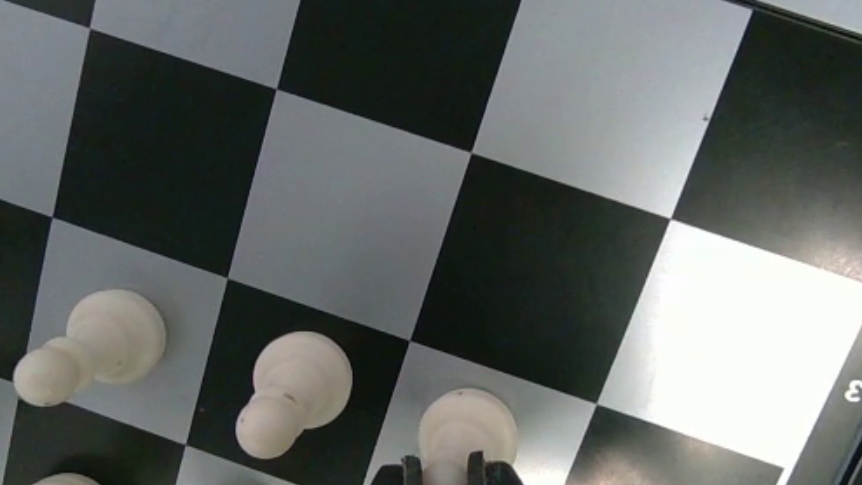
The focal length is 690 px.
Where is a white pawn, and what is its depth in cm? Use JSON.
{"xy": [112, 344], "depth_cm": 10.6}
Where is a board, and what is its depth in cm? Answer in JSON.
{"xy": [601, 126], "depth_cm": 10.1}
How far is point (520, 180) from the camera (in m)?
0.104
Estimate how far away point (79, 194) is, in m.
0.112
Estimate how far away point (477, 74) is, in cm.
10.2
